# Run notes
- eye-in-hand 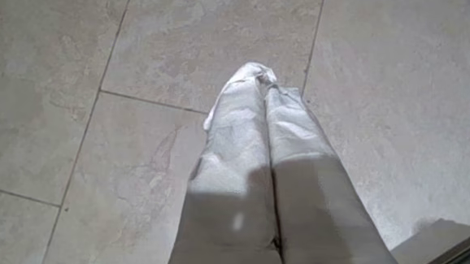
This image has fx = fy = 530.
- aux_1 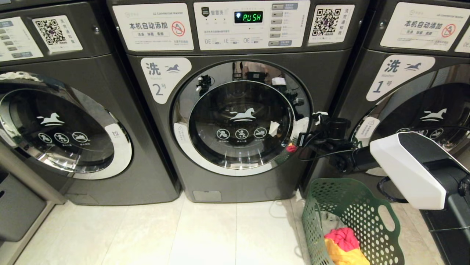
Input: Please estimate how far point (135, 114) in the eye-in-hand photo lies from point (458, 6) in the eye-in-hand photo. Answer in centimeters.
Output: ~58.2 centimetres
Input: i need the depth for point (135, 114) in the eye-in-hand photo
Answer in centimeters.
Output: ~91.3 centimetres
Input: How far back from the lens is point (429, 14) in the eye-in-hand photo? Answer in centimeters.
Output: ~91.2 centimetres
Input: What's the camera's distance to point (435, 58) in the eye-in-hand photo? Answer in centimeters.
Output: ~89.2 centimetres
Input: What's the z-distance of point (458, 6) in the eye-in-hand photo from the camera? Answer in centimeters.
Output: ~91.1 centimetres
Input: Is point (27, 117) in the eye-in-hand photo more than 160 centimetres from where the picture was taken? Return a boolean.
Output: false
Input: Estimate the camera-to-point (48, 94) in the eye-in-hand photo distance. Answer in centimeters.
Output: ~93.7 centimetres
